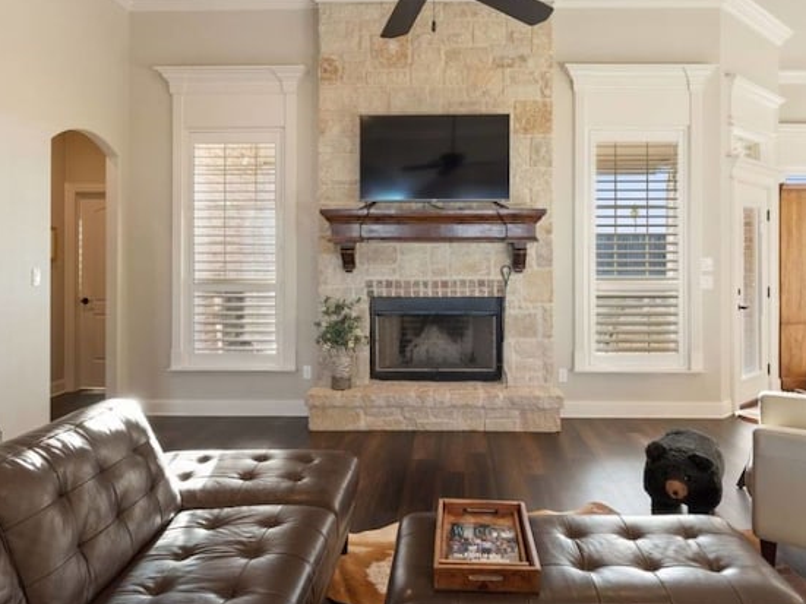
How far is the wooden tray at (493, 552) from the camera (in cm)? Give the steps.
Opposite edges: (432, 564), (540, 564)
True size ≈ 34.5 cm
Apparent size = 540 - 432 = 108 px
Focal length ≈ 550 px
Depth = focal length · true size / apparent size = 550 · 34.5 / 108 = 175.7 cm
